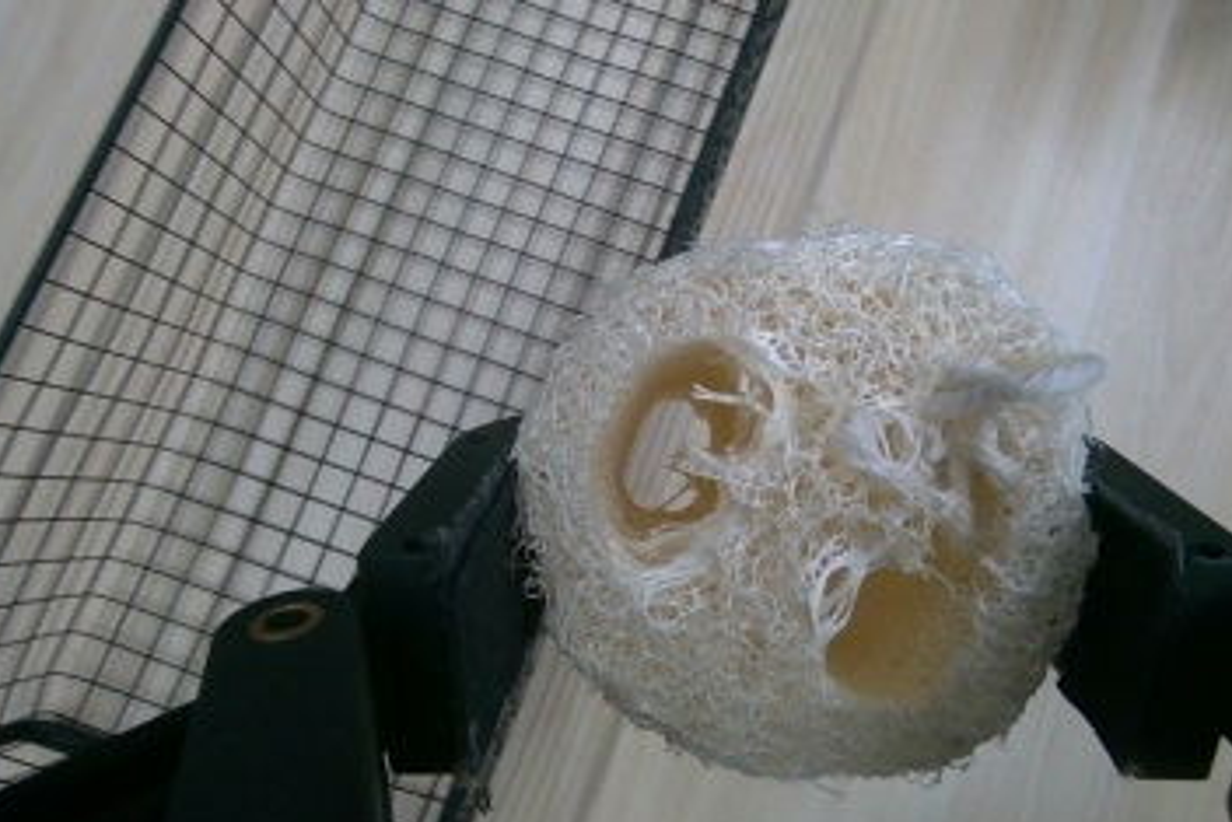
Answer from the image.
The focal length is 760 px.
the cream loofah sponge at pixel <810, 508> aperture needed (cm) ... 5.9
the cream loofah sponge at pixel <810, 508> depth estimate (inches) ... 3.0
